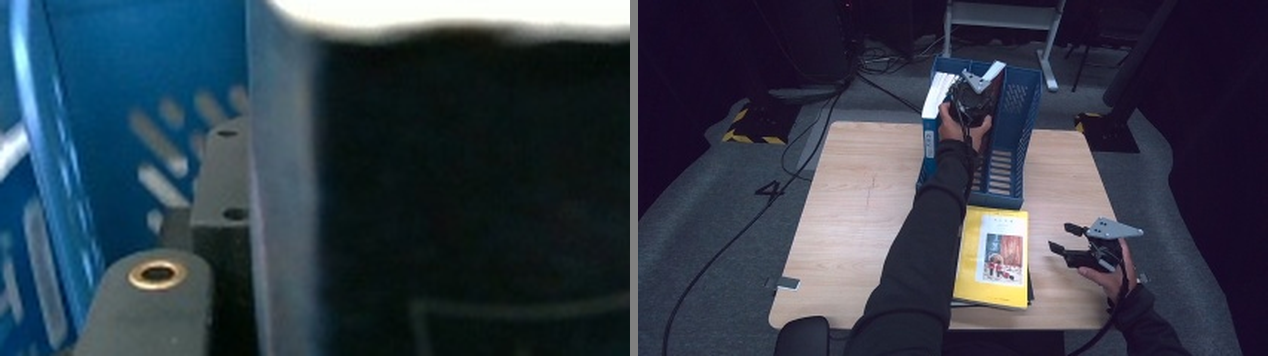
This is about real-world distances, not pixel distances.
The Euclidean distance from the spot at (38, 151) to the spot at (142, 53) measures 9 cm.
From where the picture was taken, the spot at (28, 124) is about 10 cm away.
The actual distance between the spot at (173, 56) and the spot at (115, 305) is close to 13 cm.
The spot at (115, 305) appears at a camera distance of 7 cm.
Looking through the camera, the spot at (109, 323) is about 7 cm away.
